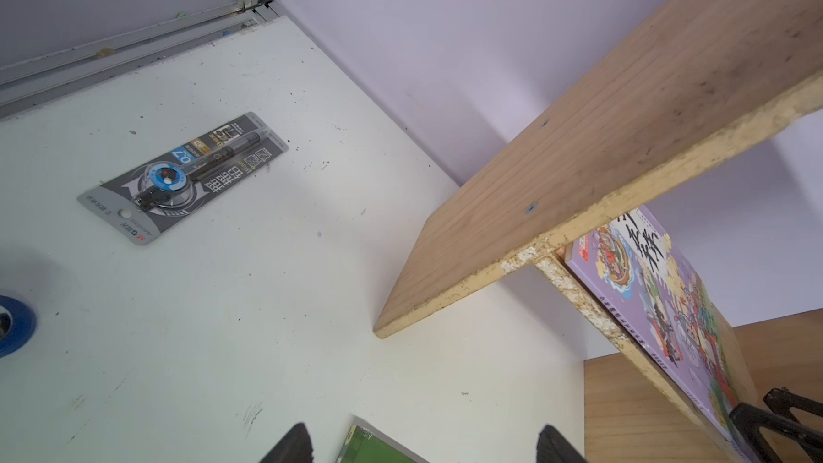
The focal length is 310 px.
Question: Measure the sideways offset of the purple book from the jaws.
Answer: 16.3 cm right

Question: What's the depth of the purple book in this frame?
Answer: around 25.0 cm

